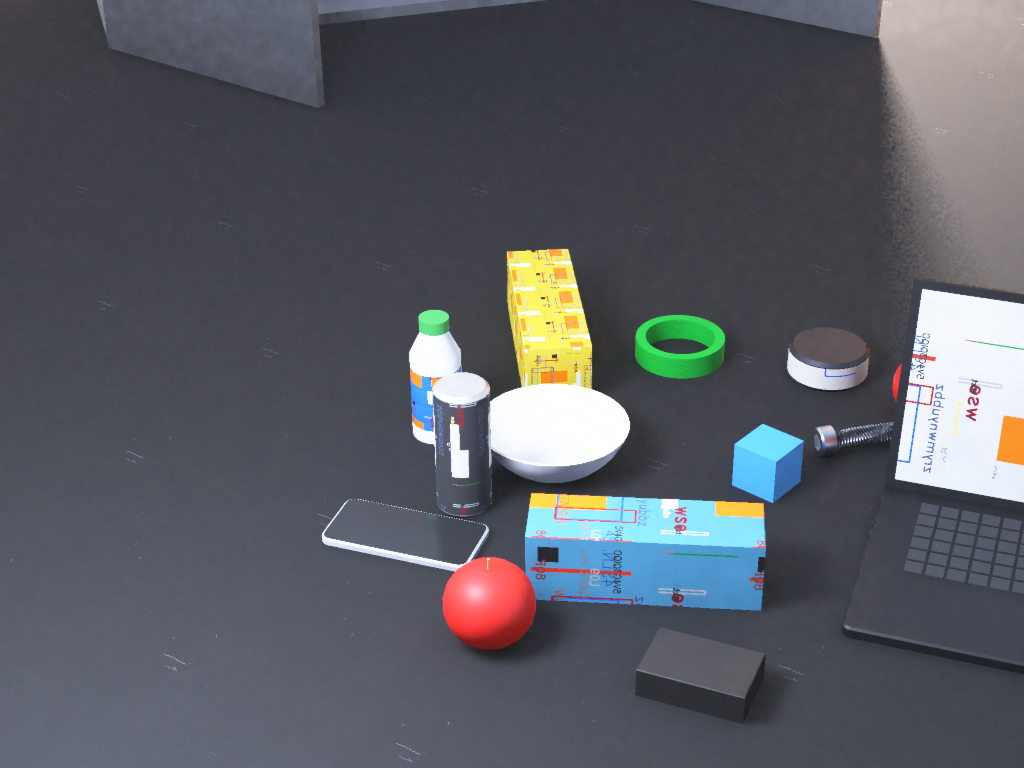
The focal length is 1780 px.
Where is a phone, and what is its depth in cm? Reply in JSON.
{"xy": [405, 534], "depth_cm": 165.7}
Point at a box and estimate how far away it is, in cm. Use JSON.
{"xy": [700, 675], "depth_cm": 145.2}
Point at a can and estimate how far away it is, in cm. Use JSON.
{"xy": [462, 444], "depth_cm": 164.5}
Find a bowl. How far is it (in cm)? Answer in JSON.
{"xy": [556, 431], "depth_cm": 180.5}
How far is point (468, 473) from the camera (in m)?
1.66
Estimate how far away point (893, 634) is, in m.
1.52
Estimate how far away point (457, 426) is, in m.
1.64
